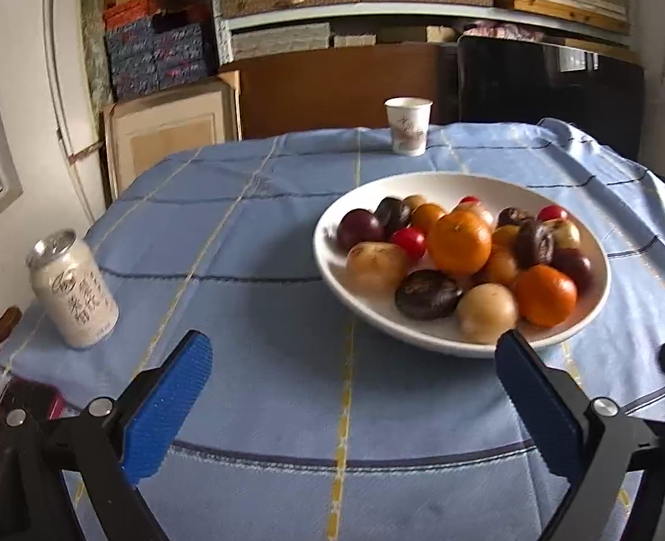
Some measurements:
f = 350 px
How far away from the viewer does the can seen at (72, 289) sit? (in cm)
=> Close to 22.1 centimetres.
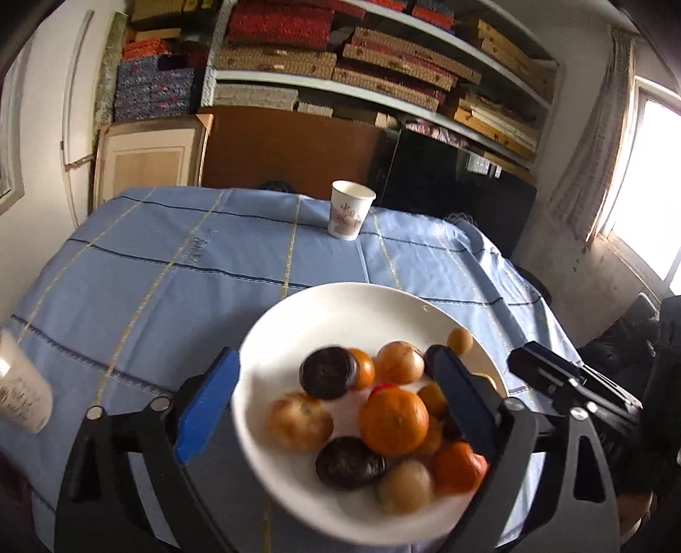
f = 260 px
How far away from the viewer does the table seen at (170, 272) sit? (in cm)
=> Close to 27.9 centimetres.
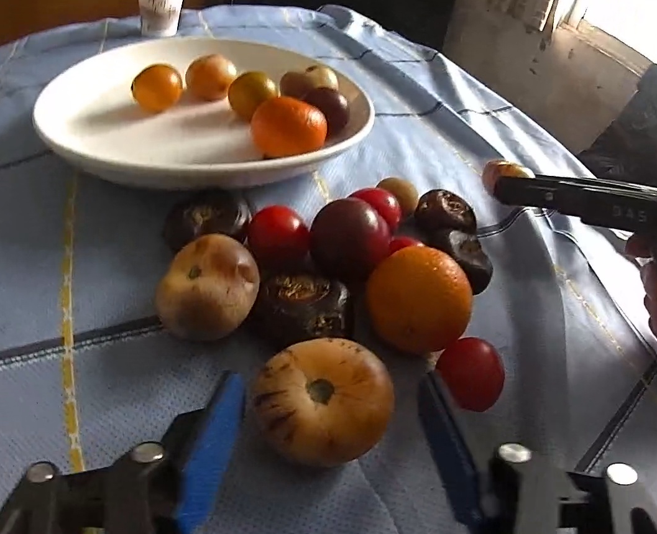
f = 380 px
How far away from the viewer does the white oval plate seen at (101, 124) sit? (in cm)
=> Close to 23.7 centimetres.
